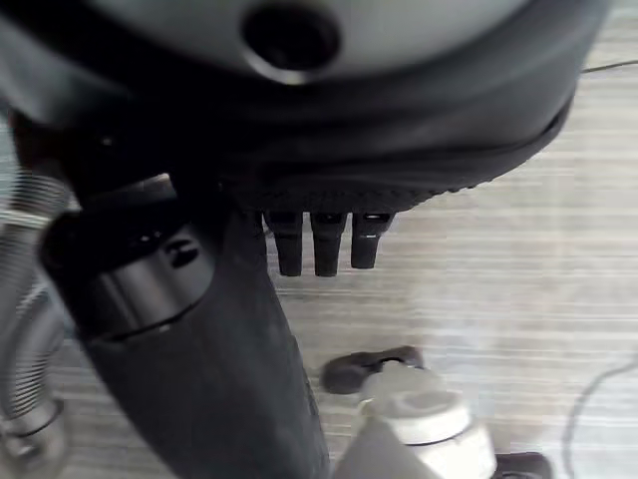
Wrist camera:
how far pixel <586, 382> from pixel <261, 420>
[m] Digits only.
Answer: 0.758
how far away is pixel <497, 230> from the camera in this shot
[m] Digits only.
Answer: 0.571
What distance is pixel <386, 276> from the camera at in m? Digits only.
Answer: 0.589
